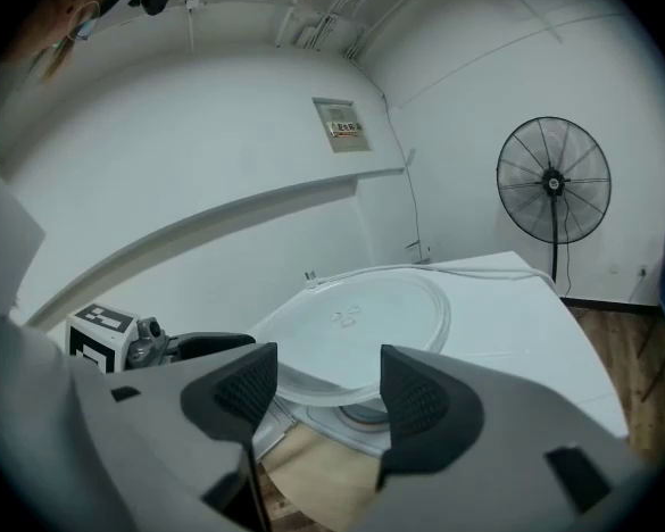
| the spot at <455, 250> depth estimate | 1.44 meters |
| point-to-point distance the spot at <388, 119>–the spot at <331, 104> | 0.65 meters |
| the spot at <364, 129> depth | 1.31 meters |
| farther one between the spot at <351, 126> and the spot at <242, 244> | the spot at <351, 126> |
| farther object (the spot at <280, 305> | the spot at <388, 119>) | the spot at <388, 119> |
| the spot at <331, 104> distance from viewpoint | 1.16 meters |
